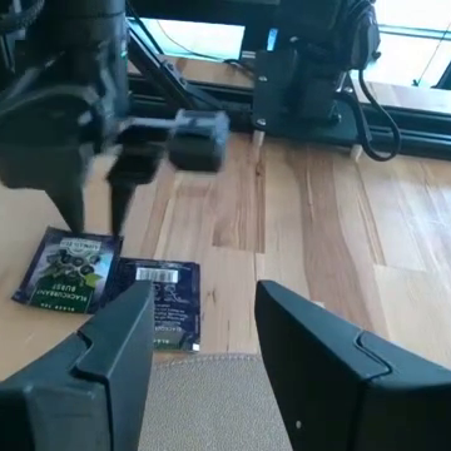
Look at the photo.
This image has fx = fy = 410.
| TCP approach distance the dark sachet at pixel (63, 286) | 0.16 m |
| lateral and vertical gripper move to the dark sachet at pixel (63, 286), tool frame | left 0.09 m and down 0.09 m |
